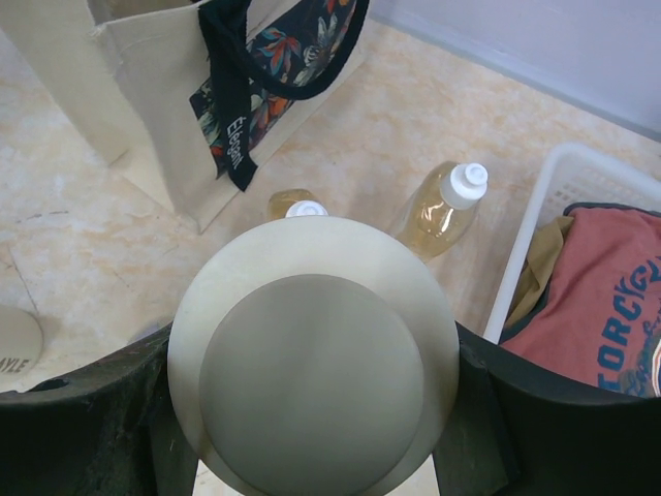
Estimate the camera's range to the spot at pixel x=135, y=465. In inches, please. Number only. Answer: 3.3
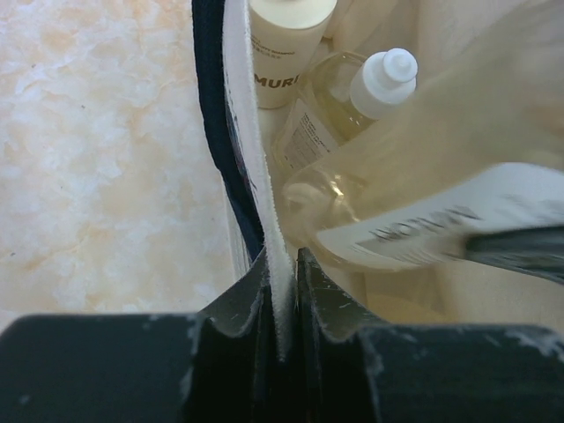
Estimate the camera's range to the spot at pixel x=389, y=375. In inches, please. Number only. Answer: 1.3
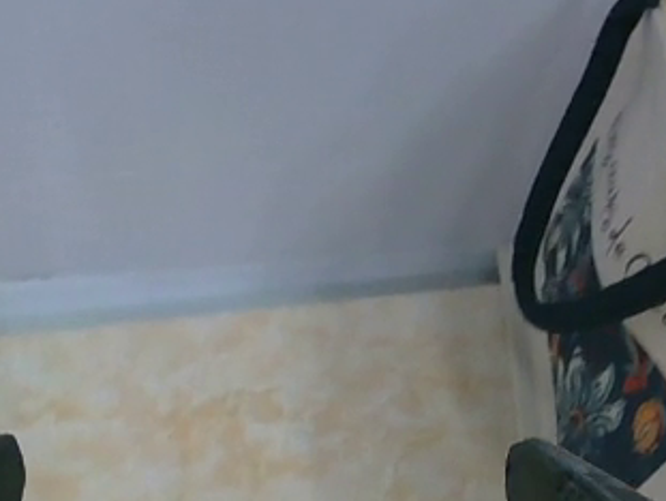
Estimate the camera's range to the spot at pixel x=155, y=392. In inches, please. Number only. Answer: 20.0
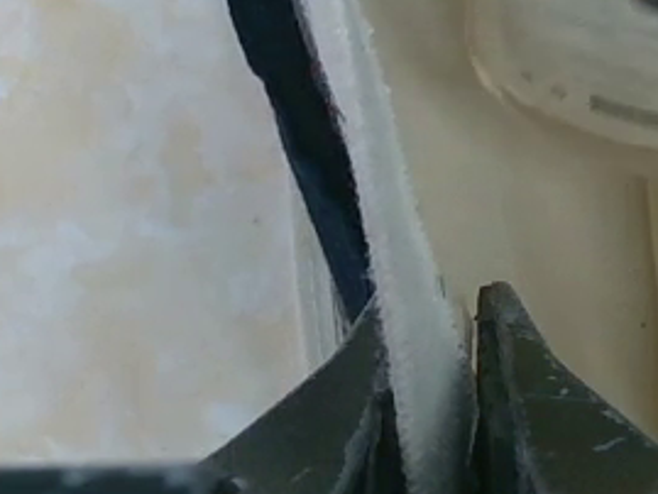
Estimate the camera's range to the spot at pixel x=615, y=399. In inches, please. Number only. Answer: 12.9
